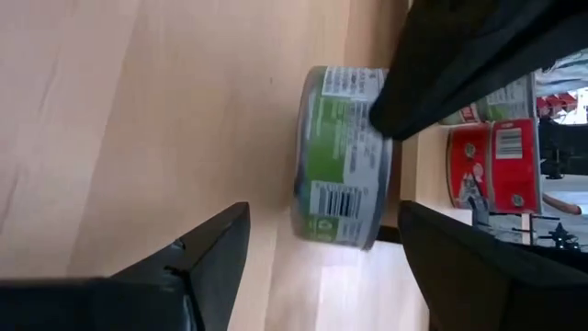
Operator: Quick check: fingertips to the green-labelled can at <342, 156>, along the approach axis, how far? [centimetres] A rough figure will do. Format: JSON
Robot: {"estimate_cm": 1}
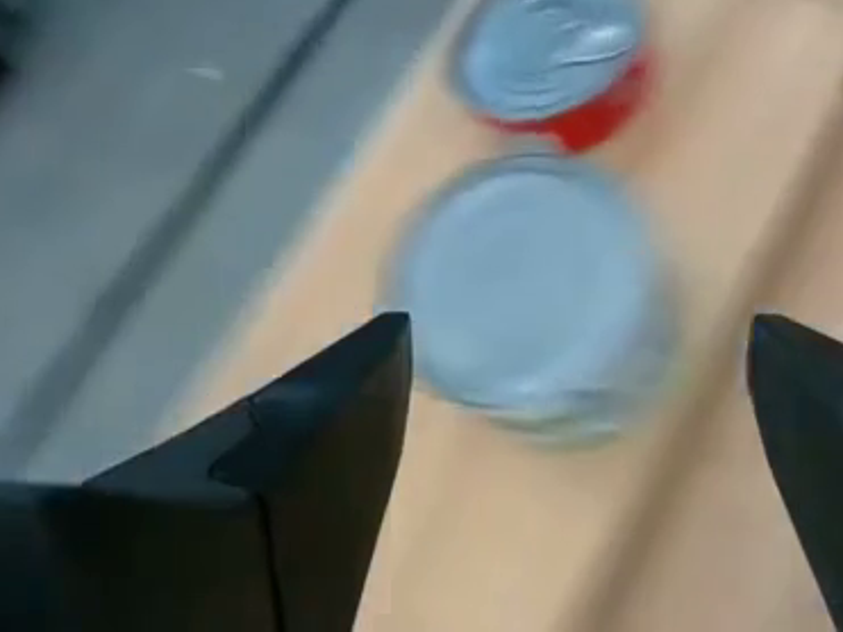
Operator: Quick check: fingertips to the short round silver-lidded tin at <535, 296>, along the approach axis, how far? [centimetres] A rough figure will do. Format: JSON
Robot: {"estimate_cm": 10}
